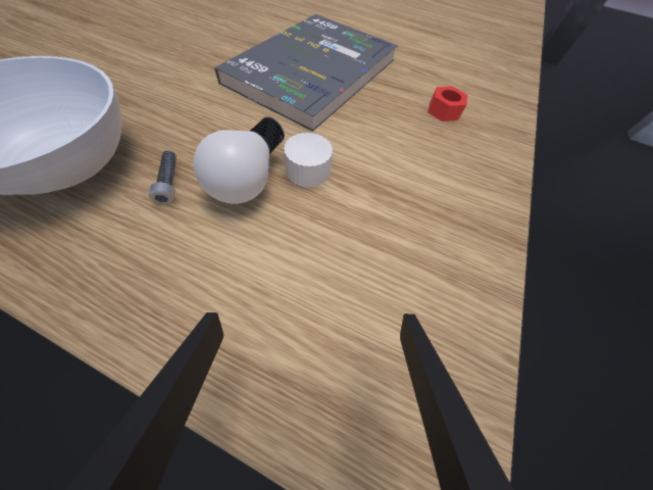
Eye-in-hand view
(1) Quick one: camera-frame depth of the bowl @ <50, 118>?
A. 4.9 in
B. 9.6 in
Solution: B
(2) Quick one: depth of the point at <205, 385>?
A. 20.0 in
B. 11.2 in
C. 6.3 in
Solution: C
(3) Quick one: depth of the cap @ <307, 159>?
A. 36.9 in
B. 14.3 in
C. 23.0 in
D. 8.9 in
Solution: D
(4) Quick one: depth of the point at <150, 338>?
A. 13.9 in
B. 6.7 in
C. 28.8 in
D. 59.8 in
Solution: B
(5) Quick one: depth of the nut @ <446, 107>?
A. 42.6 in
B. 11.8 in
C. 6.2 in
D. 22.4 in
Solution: B
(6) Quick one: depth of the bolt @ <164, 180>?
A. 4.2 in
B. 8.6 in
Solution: B
